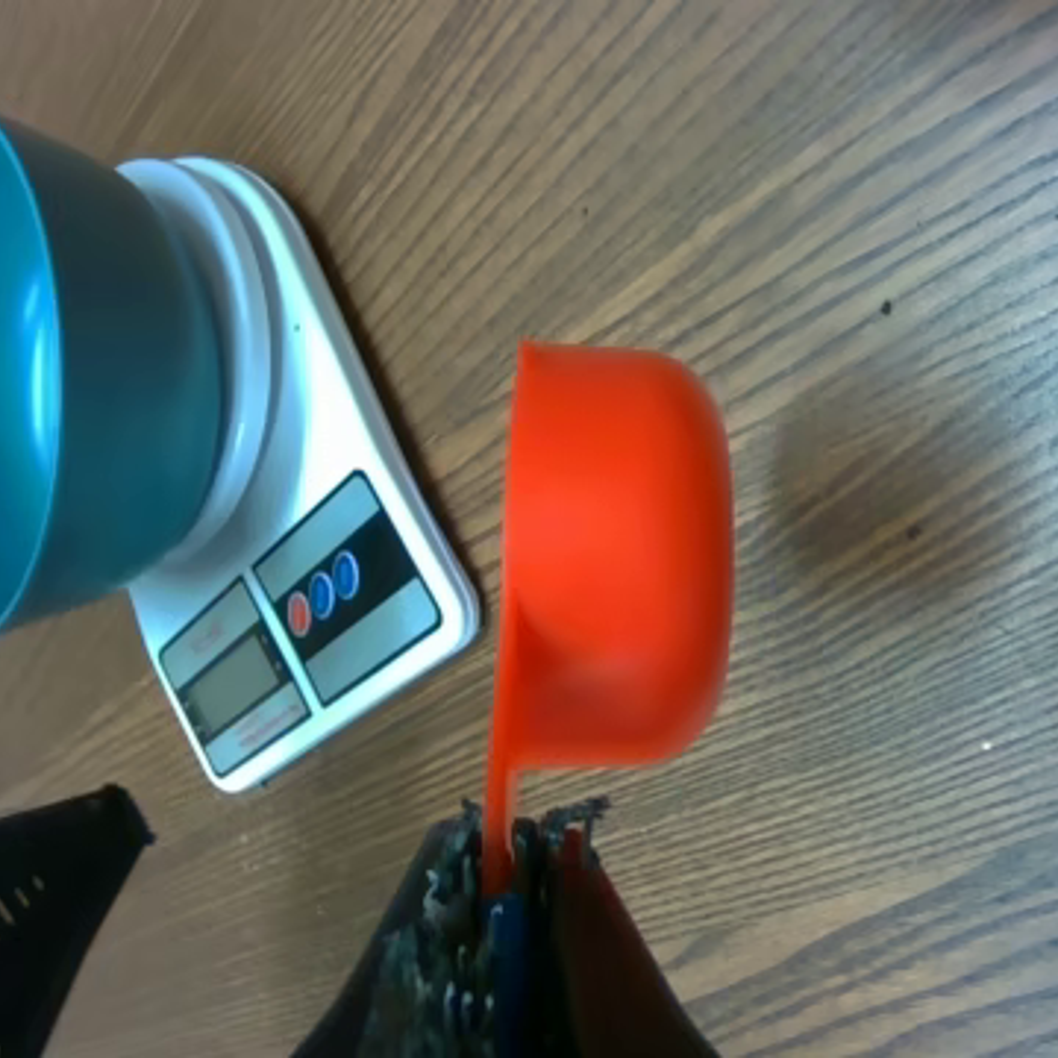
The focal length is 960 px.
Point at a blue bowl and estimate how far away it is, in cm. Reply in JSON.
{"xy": [60, 289], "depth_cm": 24.2}
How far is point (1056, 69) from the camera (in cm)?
19.3
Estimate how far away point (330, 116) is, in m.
0.33
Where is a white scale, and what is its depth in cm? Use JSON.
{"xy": [310, 603], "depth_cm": 31.7}
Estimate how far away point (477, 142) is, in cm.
28.8
